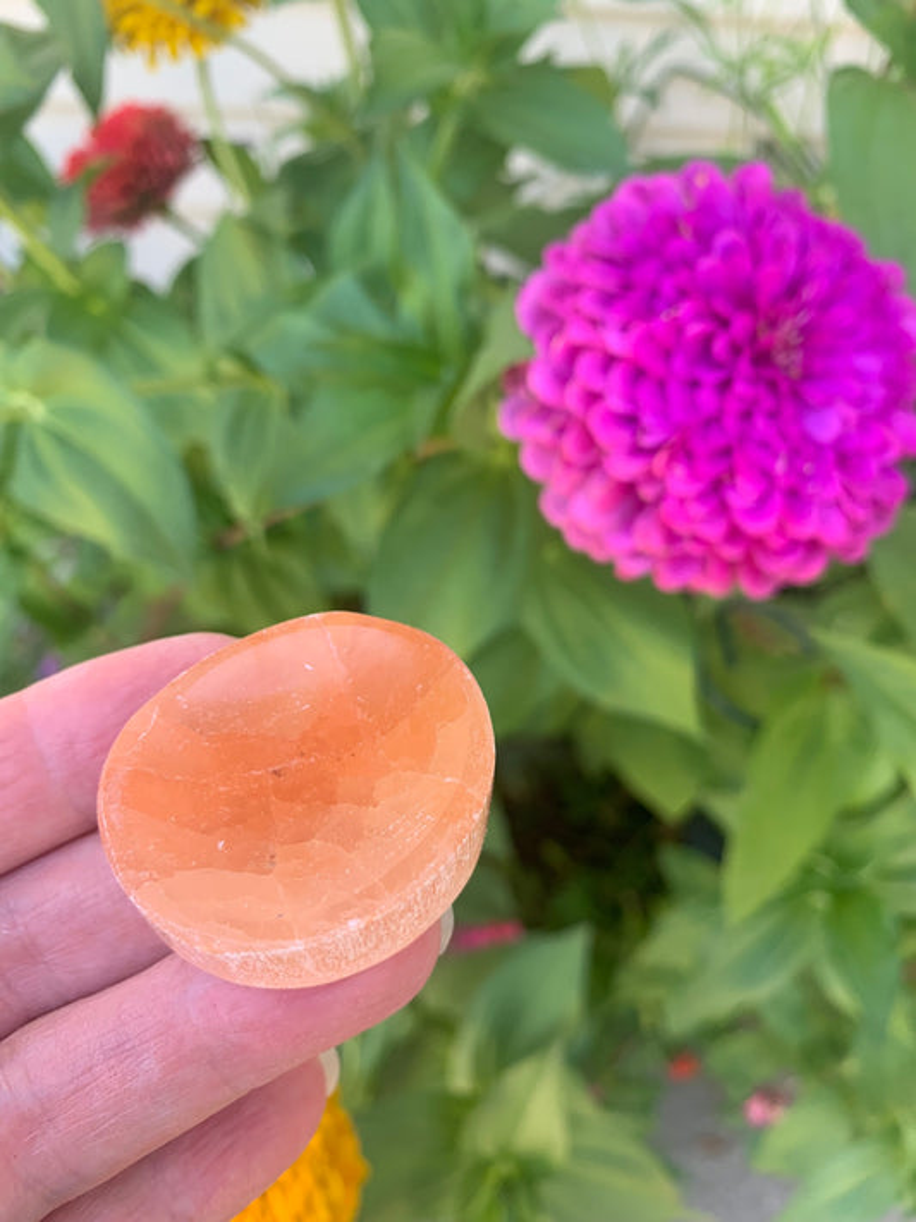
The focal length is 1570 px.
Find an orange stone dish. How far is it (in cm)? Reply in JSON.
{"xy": [301, 798], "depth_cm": 22.3}
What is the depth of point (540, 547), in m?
0.314
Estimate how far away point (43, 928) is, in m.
0.247
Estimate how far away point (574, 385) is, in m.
0.267
